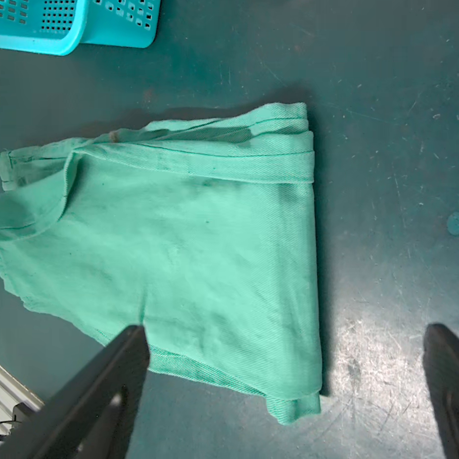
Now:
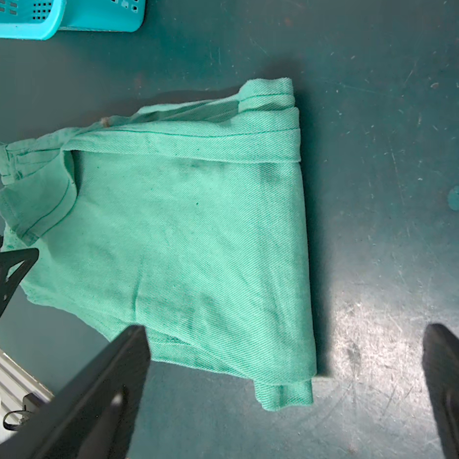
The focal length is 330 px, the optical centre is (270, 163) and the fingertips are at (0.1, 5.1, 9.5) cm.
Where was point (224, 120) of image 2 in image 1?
[242, 141]
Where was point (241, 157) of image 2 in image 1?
[260, 177]
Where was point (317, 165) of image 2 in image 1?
[323, 186]
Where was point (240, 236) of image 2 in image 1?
[257, 253]
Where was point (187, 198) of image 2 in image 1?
[195, 217]
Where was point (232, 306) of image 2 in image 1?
[246, 323]
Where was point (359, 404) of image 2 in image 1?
[358, 419]
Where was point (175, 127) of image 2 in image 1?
[191, 145]
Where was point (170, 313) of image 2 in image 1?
[180, 333]
